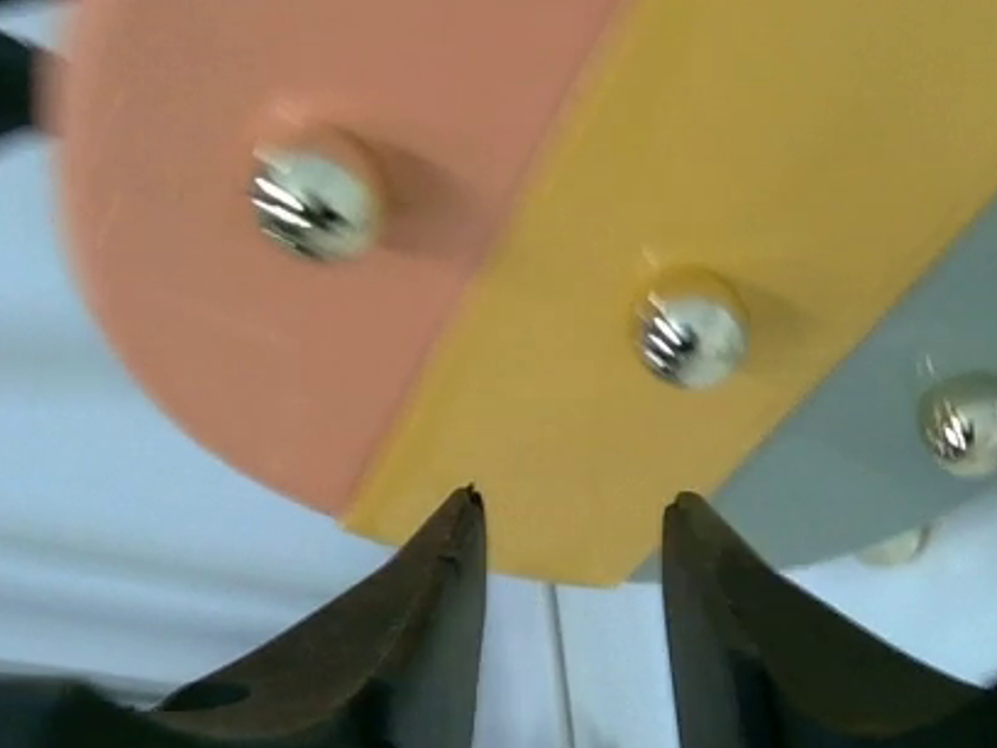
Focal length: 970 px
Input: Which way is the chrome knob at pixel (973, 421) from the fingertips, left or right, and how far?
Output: 8.5cm to the right.
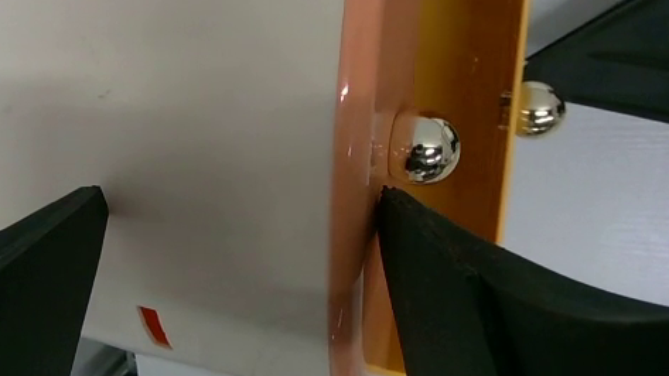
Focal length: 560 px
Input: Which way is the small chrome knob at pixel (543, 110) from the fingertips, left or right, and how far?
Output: 11.4cm to the right.
